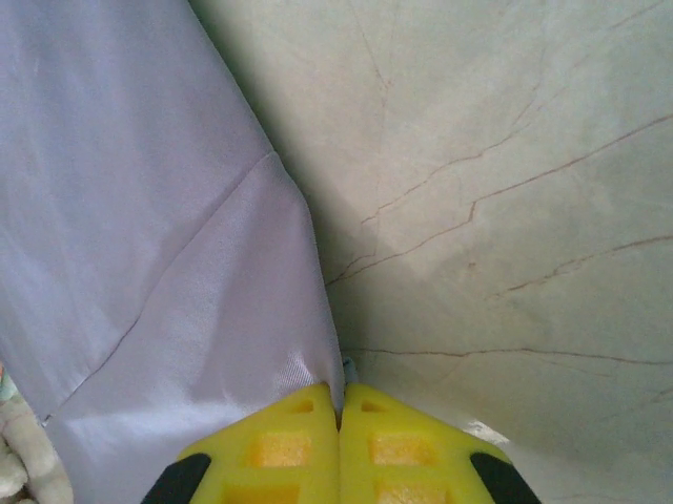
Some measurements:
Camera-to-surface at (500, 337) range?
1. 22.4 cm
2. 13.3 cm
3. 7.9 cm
3.
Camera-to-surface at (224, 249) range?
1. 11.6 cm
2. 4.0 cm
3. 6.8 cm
1.
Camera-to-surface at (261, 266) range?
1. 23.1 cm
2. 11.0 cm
2.
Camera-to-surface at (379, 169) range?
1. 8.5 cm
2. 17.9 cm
1.
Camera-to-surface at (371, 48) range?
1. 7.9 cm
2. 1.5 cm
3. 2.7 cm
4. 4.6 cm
1.
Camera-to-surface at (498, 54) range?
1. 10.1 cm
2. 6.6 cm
2.
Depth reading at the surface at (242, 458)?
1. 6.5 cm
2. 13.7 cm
1.
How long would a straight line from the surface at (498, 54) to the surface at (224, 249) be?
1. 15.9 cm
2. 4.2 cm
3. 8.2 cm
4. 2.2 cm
3.
